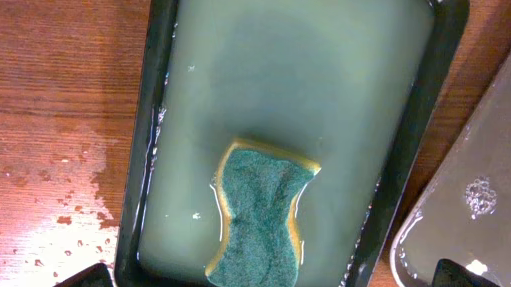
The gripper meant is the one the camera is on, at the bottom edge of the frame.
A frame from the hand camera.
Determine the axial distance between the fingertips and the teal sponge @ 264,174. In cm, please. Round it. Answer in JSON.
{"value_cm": 14}
